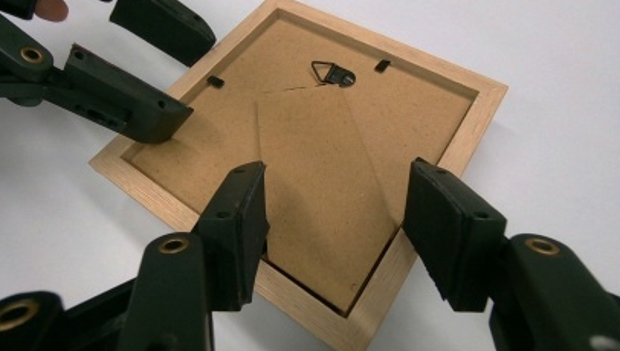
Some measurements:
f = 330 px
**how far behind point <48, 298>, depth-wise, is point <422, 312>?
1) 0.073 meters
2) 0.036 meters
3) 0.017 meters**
1) 0.073 meters

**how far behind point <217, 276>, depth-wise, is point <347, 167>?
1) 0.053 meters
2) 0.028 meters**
1) 0.053 meters

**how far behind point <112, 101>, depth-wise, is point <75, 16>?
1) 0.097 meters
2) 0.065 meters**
1) 0.097 meters

